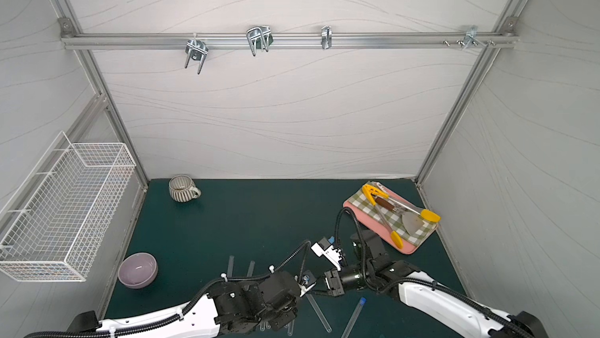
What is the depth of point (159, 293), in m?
0.946
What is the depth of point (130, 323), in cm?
44.3
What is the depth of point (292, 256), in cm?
55.0
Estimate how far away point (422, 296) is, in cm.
55.2
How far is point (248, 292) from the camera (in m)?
0.561
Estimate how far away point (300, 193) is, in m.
1.173
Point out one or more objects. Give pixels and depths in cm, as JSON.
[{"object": "striped ceramic cup", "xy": [183, 189], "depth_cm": 110.6}, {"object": "brown handled metal spatula", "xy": [412, 222], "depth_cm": 108.9}, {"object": "purple bowl", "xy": [139, 270], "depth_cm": 93.8}, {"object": "green white checkered cloth", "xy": [405, 222], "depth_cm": 107.6}, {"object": "pink plastic tray", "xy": [399, 196], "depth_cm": 117.2}, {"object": "yellow handled metal tongs", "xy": [373, 193], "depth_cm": 116.4}]
